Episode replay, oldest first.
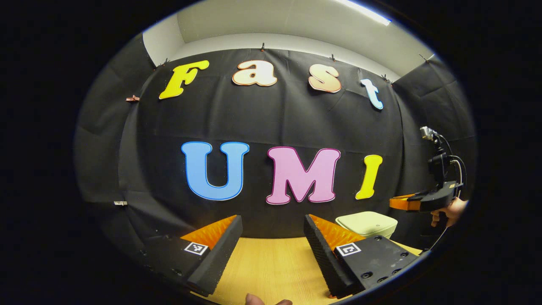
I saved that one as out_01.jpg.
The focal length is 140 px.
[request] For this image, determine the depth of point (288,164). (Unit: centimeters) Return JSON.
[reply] {"result_cm": 60.7}
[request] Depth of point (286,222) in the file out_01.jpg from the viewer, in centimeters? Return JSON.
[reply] {"result_cm": 63.6}
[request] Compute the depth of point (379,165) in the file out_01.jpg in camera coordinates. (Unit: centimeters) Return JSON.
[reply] {"result_cm": 65.1}
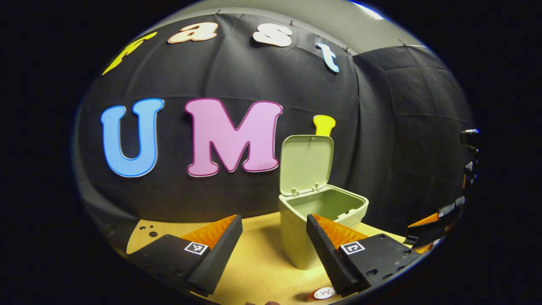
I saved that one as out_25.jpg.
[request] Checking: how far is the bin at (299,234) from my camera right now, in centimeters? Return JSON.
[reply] {"result_cm": 27.1}
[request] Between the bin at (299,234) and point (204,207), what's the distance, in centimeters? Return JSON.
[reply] {"result_cm": 41.0}
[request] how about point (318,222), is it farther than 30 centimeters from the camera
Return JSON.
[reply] {"result": false}
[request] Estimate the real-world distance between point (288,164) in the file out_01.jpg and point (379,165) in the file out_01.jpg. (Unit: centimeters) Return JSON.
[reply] {"result_cm": 60.5}
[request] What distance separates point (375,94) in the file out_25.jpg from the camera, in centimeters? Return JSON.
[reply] {"result_cm": 67.3}
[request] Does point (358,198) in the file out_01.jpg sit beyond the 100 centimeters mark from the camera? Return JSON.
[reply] {"result": false}
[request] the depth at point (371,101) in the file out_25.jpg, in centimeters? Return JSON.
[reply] {"result_cm": 71.3}
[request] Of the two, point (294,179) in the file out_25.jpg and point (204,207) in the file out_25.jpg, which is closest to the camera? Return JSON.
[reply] {"result": "point (294,179) in the file out_25.jpg"}
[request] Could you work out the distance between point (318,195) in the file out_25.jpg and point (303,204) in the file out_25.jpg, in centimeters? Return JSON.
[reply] {"result_cm": 6.2}
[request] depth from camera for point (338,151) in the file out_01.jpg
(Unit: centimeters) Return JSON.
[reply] {"result_cm": 62.2}
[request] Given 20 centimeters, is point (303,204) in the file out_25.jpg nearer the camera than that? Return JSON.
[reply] {"result": false}
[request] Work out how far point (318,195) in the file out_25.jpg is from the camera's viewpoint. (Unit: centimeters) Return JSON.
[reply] {"result_cm": 42.8}
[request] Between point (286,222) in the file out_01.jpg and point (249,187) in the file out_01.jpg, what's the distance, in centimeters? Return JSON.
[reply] {"result_cm": 29.7}
